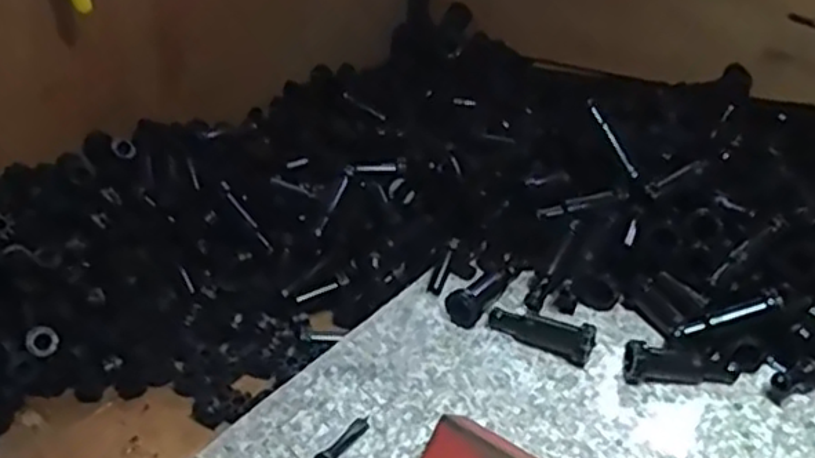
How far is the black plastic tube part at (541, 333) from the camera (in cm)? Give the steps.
Endpoints: (493, 308), (592, 350)
Actual size ≈ 6.7 cm
Apparent size = √((592 − 493)² + (350 − 308)²) = 108 px
Focal length ≈ 810 px
Depth = focal length × actual size ÷ apparent size = 810 × 6.7 ÷ 108 = 50.2 cm
